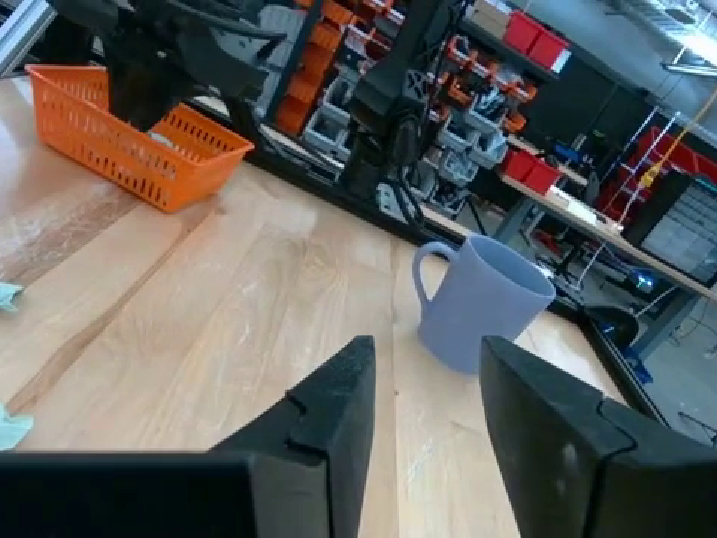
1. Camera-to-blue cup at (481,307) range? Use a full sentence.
Looking through the camera, the blue cup at (481,307) is about 38.2 centimeters away.
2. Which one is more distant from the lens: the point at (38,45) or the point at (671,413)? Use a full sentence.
Between the point at (38,45) and the point at (671,413), the one lying at greater depth is the point at (671,413).
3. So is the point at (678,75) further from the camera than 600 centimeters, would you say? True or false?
false
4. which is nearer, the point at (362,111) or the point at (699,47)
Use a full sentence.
Looking at the point at (362,111) and the point at (699,47), what sits nearer the lens is the point at (362,111).
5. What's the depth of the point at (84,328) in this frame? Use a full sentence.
The range from the camera to the point at (84,328) is 27.0 centimeters.
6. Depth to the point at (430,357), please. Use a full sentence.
The distance between the lens and the point at (430,357) is 41.3 centimeters.
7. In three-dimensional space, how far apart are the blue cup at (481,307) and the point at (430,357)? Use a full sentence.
Measured point to point, the blue cup at (481,307) and the point at (430,357) are 6.6 centimeters apart.
